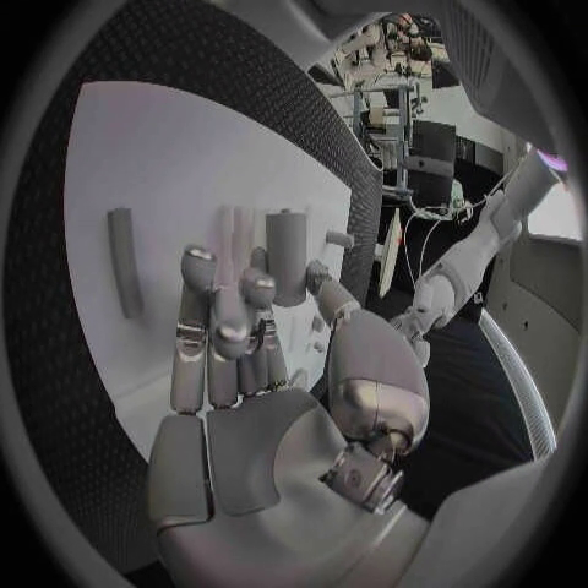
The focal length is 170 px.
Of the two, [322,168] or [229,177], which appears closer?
[229,177]

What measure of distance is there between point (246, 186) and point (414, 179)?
124.2 centimetres

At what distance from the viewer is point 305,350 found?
0.298 m

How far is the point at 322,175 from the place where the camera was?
0.213 meters

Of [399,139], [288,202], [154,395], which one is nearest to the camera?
[154,395]

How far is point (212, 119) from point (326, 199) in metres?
0.185

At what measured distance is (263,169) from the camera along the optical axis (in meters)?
0.139

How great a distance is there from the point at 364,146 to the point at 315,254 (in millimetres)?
1087

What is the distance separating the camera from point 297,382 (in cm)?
27.8

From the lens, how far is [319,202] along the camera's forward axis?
22.0cm

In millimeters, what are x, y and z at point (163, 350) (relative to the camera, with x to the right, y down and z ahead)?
(-102, 37, 105)

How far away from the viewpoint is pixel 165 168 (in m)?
0.078

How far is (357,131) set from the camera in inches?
33.65

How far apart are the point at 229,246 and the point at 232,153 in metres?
0.064

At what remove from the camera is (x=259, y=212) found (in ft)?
0.485

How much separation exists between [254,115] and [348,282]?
37.5cm

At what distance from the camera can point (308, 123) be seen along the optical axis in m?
0.168

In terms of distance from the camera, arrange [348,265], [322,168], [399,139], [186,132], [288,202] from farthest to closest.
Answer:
1. [399,139]
2. [348,265]
3. [322,168]
4. [288,202]
5. [186,132]

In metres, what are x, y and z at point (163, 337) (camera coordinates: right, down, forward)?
(-0.099, 0.028, 0.104)

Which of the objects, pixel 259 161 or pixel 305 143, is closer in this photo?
pixel 259 161

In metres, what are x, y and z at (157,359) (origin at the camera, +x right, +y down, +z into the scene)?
(-0.107, 0.043, 0.101)

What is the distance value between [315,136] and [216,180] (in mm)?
159

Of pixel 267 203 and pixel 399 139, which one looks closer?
pixel 267 203
